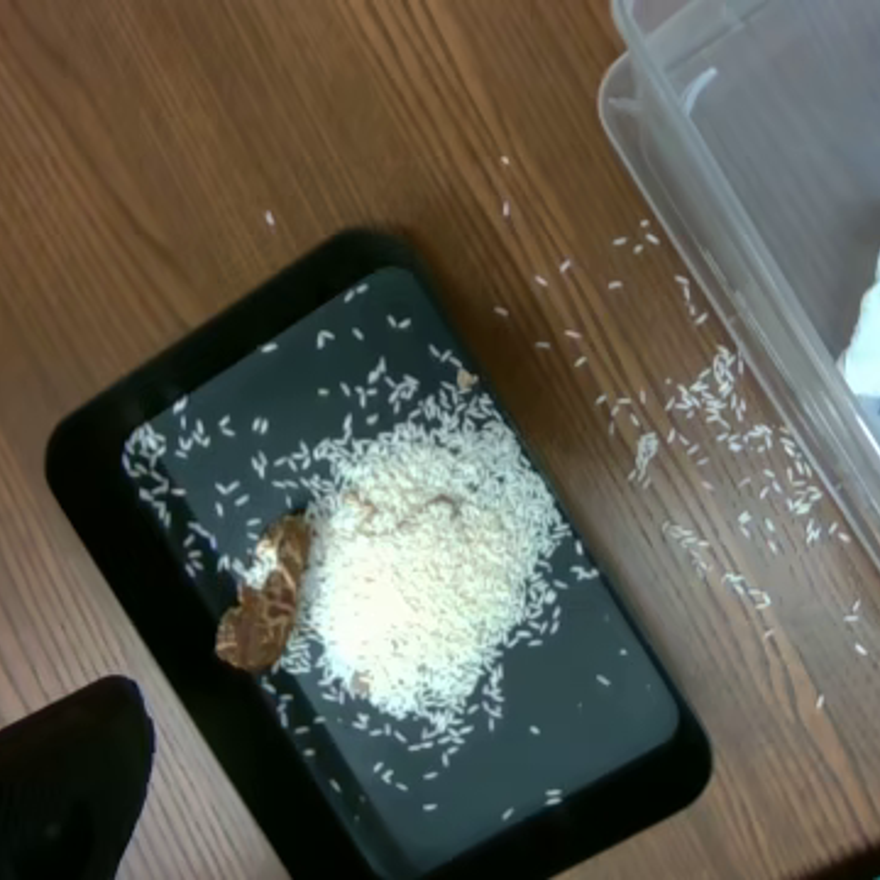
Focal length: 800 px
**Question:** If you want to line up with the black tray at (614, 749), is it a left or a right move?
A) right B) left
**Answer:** A

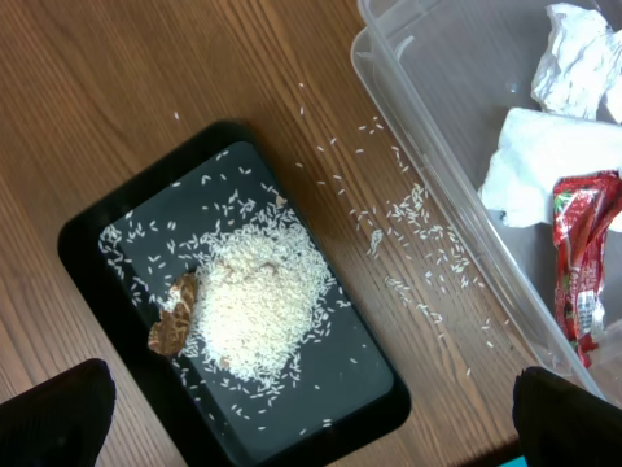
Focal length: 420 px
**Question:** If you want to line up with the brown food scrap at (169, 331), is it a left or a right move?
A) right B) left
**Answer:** B

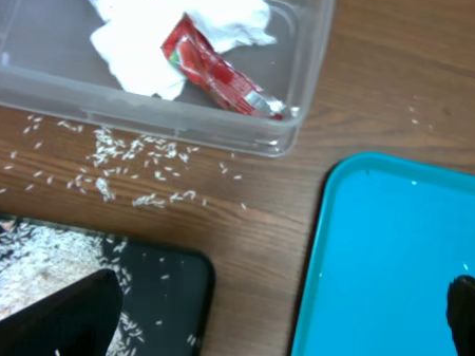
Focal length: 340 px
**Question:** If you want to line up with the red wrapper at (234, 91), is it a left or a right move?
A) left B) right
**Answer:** A

